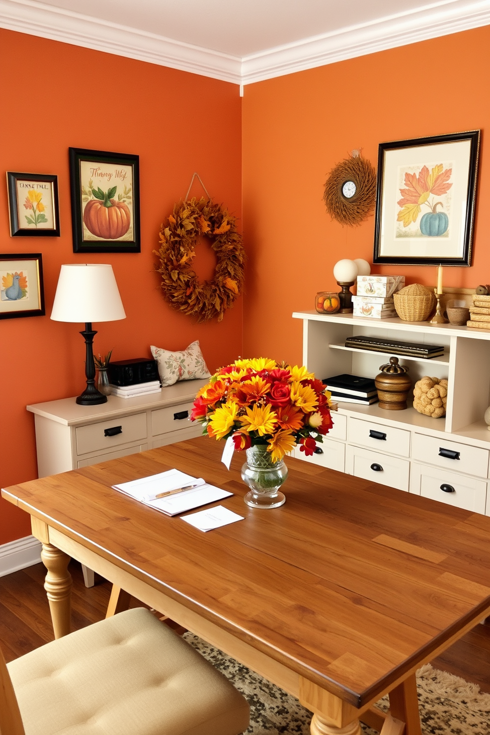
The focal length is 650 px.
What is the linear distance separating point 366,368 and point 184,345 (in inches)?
45.4

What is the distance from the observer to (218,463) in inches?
91.1

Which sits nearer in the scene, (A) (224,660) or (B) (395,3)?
(A) (224,660)

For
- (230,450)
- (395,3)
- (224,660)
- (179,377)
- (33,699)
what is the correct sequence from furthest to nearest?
(179,377) → (395,3) → (224,660) → (230,450) → (33,699)

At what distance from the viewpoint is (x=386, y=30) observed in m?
3.36

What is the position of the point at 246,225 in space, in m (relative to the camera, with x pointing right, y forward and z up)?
(0.01, 4.33, 0.95)

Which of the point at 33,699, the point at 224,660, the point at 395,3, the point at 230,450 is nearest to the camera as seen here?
the point at 33,699

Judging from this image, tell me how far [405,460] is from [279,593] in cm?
184

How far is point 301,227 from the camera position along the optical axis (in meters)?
3.99

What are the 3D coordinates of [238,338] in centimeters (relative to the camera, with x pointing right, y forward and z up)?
(-5, 446, 20)

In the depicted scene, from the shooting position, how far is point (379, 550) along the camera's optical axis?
5.53ft

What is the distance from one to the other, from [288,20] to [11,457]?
8.83 feet

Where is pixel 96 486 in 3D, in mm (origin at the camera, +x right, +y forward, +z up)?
(-487, 2117, -391)

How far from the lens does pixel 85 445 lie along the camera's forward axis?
318 centimetres

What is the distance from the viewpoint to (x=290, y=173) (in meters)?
4.00

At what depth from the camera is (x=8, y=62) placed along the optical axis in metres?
3.10

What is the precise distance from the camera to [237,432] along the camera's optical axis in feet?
5.89

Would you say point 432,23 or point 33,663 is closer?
point 33,663

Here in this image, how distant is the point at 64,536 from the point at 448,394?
6.14 feet

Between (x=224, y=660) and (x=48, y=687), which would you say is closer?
(x=48, y=687)

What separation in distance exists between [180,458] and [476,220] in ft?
6.31

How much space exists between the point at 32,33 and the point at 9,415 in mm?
1894

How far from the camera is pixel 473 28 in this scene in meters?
3.08
